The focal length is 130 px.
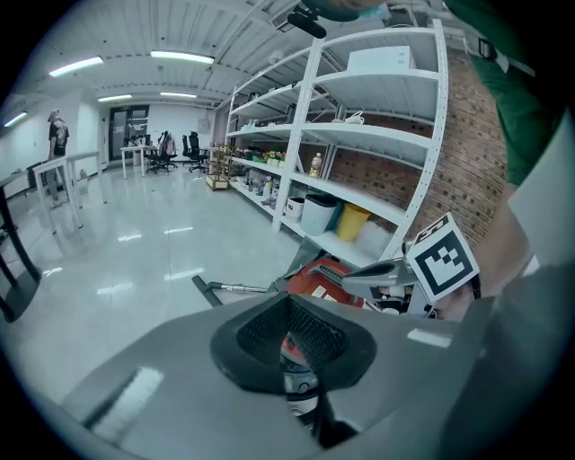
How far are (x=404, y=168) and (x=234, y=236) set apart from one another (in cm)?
167.3

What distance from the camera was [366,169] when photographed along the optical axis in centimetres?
121.0

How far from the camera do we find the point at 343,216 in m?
1.07

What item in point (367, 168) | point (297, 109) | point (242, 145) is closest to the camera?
point (297, 109)

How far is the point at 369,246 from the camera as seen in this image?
113.9 centimetres

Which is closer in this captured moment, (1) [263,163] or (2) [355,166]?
(2) [355,166]

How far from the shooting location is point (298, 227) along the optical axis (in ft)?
3.81

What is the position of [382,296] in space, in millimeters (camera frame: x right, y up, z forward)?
(135, -96, 157)

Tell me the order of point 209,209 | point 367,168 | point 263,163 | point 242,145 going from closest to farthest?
point 367,168
point 209,209
point 263,163
point 242,145

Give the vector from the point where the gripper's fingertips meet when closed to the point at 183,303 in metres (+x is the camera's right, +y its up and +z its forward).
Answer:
(-0.540, -0.333, 0.440)

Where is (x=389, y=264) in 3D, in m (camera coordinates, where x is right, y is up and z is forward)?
(0.169, -0.059, 0.188)

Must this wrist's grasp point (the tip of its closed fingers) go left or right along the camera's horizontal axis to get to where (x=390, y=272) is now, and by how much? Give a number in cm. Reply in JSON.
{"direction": "right", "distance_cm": 13.9}

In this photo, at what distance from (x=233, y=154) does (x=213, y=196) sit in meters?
0.82

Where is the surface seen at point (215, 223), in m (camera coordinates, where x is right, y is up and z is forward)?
(-0.723, 0.054, 1.281)

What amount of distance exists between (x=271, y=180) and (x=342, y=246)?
113.4 cm

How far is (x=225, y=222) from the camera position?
134.6 centimetres

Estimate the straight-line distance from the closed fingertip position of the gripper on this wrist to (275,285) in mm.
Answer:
322

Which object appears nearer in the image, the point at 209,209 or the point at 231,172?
the point at 209,209

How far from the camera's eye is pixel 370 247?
1.13 meters

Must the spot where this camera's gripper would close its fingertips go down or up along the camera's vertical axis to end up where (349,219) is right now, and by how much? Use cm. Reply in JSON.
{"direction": "up", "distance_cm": 12.5}

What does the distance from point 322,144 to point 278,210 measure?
3.236 ft

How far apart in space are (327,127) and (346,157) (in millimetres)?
673

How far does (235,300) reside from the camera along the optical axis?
0.65 meters

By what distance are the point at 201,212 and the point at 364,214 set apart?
5.394 feet

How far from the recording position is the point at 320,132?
92.4cm

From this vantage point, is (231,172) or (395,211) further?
(231,172)

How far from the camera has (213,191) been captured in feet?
6.87
